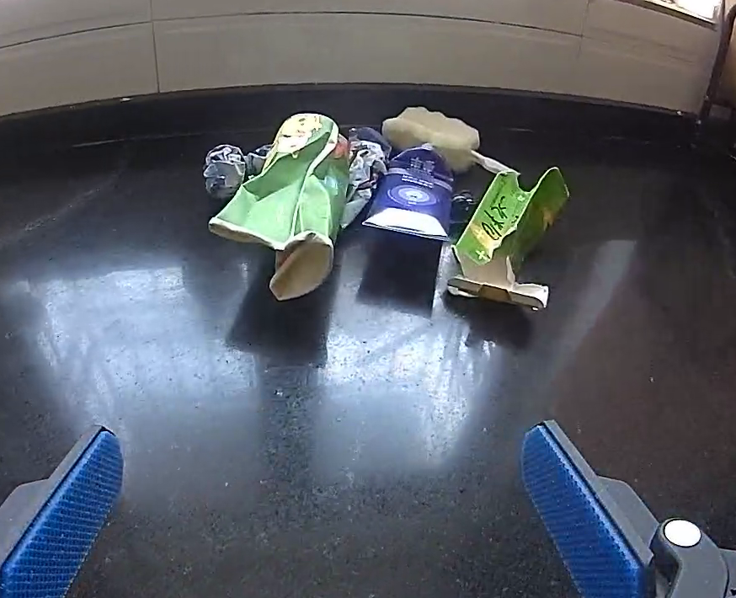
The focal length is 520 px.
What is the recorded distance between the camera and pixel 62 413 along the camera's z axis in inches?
8.88

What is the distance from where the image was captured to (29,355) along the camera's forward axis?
0.818 feet

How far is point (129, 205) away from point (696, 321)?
438 millimetres

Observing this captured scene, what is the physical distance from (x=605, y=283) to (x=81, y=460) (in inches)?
13.71

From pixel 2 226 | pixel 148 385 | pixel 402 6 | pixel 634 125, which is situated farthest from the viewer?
pixel 634 125

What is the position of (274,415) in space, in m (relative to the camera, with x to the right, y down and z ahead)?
(-0.045, 0.057, 0.244)

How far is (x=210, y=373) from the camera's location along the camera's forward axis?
0.850 ft

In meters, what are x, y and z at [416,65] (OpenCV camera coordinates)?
(0.052, -0.232, 0.479)

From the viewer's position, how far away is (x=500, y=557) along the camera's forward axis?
0.655 feet

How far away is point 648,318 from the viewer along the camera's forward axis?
324mm

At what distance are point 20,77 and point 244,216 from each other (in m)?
0.332

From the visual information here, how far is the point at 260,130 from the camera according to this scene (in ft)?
1.557

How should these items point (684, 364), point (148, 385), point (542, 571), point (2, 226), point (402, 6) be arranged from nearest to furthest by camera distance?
point (542, 571) < point (148, 385) < point (684, 364) < point (2, 226) < point (402, 6)

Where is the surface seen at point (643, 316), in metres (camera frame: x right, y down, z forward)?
(0.193, 0.013, 0.324)

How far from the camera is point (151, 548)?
0.185 meters

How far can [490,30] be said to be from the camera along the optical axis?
0.467 m

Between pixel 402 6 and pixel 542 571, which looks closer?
pixel 542 571

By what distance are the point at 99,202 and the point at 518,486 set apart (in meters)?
0.356

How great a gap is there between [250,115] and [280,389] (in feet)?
1.024

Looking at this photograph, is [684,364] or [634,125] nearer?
[684,364]

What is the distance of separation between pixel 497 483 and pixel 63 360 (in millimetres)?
236

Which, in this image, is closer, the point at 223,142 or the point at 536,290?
the point at 536,290

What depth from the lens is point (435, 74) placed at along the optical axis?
490mm
